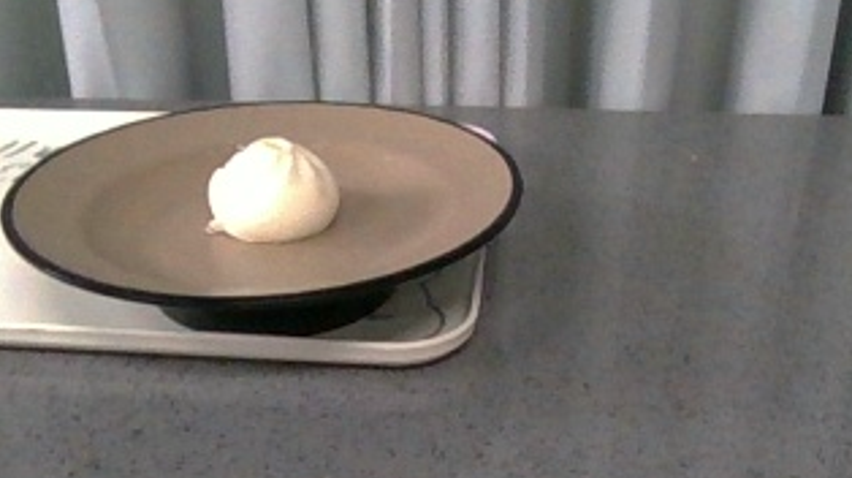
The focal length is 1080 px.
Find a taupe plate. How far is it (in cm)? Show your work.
Pixel: (112, 213)
Endpoints: (4, 217), (511, 217)
Size in pixels = 511 - 4 = 507 px
Actual size: about 21.1 cm
Depth = focal length * actual size / size in pixels = 1080 * 21.1 / 507 = 44.9 cm
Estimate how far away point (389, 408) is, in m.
0.42
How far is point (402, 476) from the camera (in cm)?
38.4
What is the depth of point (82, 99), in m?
0.75
